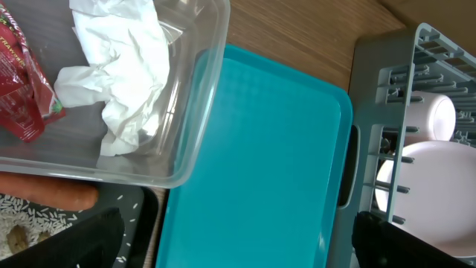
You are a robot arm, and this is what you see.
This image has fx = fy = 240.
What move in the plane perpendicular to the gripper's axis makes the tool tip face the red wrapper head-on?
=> 186 mm to the left / 2 mm up
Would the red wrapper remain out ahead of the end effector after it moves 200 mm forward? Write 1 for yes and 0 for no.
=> 0
